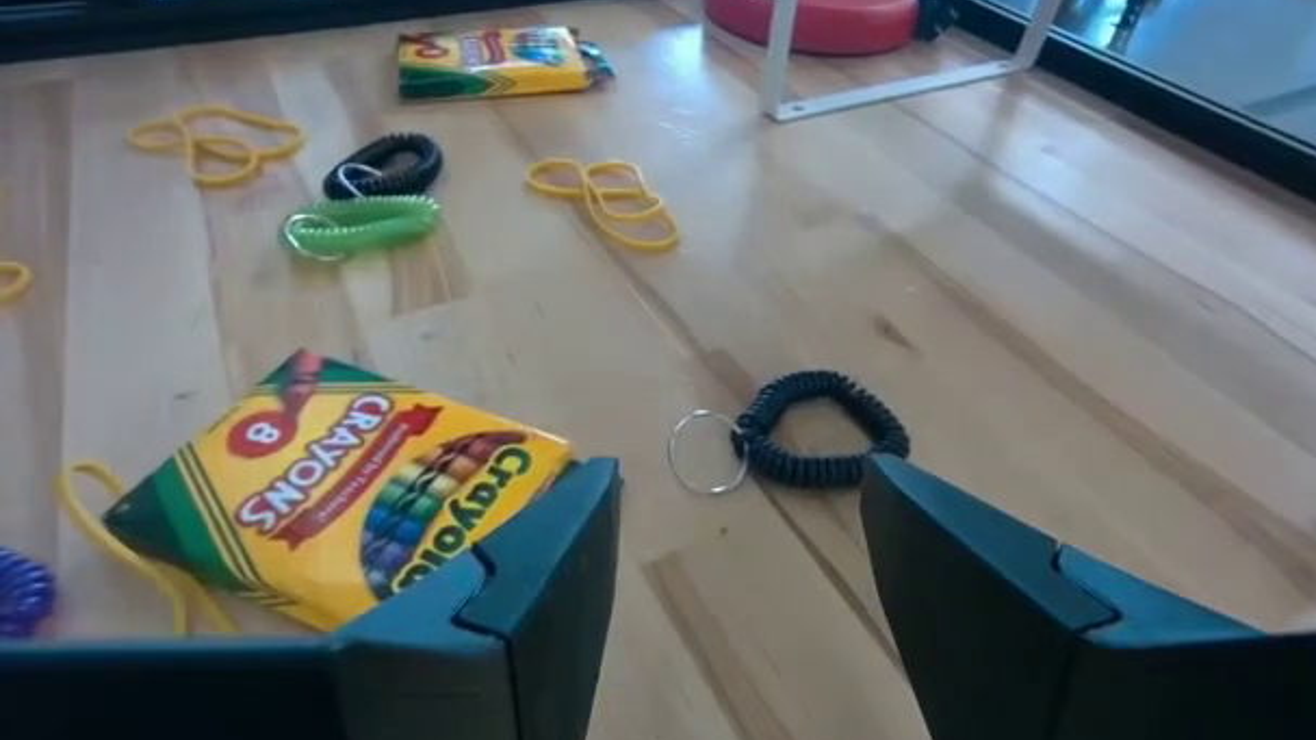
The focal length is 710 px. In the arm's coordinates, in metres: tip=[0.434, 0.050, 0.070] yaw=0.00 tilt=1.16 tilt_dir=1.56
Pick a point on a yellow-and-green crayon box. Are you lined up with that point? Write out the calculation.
Yellow-and-green crayon box: pixel (504, 61)
Spot straight below the gripper: (732, 707)
Error right in the picture ≈ -0.112 m
Error up in the picture ≈ 0.330 m
Picture right, in the arm's axes = (cos(yaw), sin(yaw)) = (cos(0.00), sin(0.00)) = (1.000, 0.000)
Picture up, in the arm's axes = (-sin(yaw), cos(yaw)) = (0.000, 1.000)
Move = error right × picture right + error up × picture up = -0.112 × (1.000, 0.000) + 0.330 × (0.000, 1.000) = (-0.112, 0.330) m
New position = tip + move = (0.434, 0.050) + (-0.112, 0.330) = (0.322, 0.380) m
Length of the move = √((-0.112)² + 0.330²) = 0.348 m
Lined up (within 0.02 m)? 0.348 ≥ 0.02, so no
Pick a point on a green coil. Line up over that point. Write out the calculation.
Green coil: pixel (339, 228)
Spot straight below the gripper: (732, 707)
Error right in the picture ≈ -0.147 m
Error up in the picture ≈ 0.170 m
Picture right, in the arm's axes = (cos(yaw), sin(yaw)) = (cos(0.00), sin(0.00)) = (1.000, 0.000)
Picture up, in the arm's axes = (-sin(yaw), cos(yaw)) = (0.000, 1.000)
Move = error right × picture right + error up × picture up = -0.147 × (1.000, 0.000) + 0.170 × (0.000, 1.000) = (-0.147, 0.170) m
New position = tip + move = (0.434, 0.050) + (-0.147, 0.170) = (0.287, 0.220) m
Length of the move = √((-0.147)² + 0.170²) = 0.225 m
Lined up to begin with (within 0.02 m)? 0.225 ≥ 0.02, so no
